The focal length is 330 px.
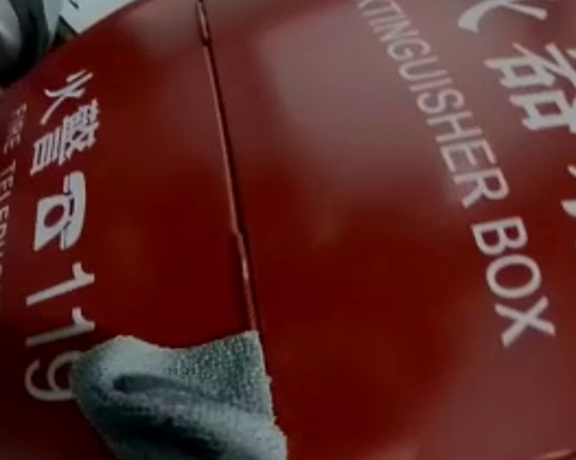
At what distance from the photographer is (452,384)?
0.087m

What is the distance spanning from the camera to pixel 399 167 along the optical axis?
4.70 inches

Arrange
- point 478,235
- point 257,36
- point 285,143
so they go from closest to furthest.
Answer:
point 478,235 < point 285,143 < point 257,36

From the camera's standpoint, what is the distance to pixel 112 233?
0.448 ft

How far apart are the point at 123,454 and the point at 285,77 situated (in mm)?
160

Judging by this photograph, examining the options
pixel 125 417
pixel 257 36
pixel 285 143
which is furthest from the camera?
pixel 257 36

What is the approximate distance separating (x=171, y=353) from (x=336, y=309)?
0.198 feet

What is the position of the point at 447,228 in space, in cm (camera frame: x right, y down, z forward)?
(5.1, -0.2, 10.7)

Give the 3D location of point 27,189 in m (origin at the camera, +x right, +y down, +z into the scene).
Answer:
(-0.157, -0.034, 0.170)

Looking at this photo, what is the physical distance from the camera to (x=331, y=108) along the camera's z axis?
13.6cm

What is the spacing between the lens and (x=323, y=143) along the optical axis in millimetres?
130

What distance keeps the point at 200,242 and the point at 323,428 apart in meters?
0.079

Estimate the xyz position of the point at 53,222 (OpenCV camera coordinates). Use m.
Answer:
(-0.122, -0.010, 0.151)

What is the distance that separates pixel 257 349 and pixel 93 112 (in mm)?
169

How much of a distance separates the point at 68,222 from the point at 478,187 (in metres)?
0.176

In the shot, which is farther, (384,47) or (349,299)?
(384,47)

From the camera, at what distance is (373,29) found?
0.151m

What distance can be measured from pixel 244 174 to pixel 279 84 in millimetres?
47

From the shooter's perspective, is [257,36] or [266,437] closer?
[266,437]

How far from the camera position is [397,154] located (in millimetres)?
122

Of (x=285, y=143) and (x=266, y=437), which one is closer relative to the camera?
(x=266, y=437)

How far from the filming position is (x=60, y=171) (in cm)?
16.6

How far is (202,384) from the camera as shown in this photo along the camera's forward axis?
4.15 inches
